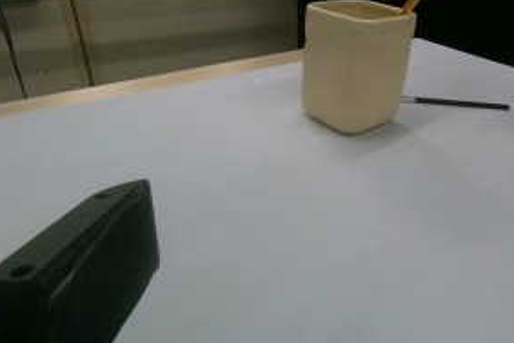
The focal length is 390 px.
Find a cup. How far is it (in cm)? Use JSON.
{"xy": [360, 35], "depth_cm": 32.5}
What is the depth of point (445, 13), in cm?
106.4
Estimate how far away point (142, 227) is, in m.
0.09
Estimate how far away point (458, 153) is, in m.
0.37
